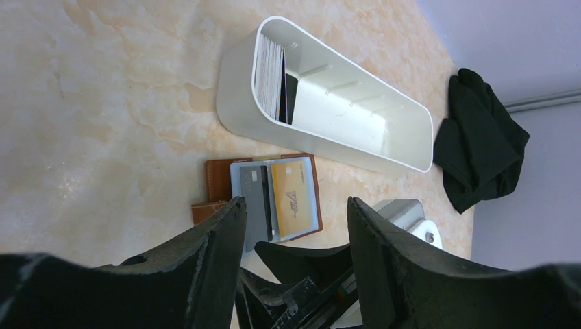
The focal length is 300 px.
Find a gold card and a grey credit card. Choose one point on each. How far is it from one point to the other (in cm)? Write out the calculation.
Gold card: at (289, 179), depth ≈ 35.4 cm
Grey credit card: at (253, 174), depth ≈ 31.2 cm
Offset across the image ≈ 3.8 cm
Depth offset = 35.4 − 31.2 = 4.2 cm
Total distance = √(offset across the image² + depth offset²) = √(3.8² + 4.2²) = 5.7 cm
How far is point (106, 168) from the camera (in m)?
0.239
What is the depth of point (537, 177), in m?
0.772
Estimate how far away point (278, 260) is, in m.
0.267
